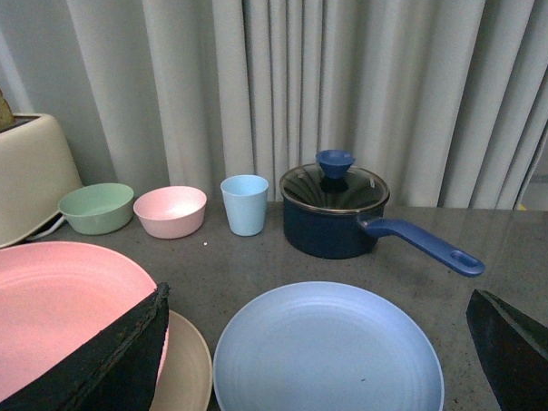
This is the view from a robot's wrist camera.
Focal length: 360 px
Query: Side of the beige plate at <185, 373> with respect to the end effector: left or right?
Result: Left.
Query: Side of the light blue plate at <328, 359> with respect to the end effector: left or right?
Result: Right.
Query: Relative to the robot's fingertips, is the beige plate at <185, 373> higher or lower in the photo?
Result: Lower.
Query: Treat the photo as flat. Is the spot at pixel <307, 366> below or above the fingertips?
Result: Below.
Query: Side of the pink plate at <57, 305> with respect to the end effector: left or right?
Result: Left.
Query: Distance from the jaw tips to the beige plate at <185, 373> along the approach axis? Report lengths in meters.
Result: 0.151 m.
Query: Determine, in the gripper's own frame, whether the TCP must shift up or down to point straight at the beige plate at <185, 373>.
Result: Down.
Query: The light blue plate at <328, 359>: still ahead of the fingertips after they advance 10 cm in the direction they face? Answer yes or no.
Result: Yes.
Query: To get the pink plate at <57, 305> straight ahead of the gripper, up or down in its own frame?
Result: Down.
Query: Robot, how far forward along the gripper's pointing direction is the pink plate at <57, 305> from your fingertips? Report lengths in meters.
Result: 0.194 m.
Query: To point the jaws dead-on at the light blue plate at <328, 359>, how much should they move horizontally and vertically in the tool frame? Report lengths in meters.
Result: Right: 0.038 m and down: 0.251 m.
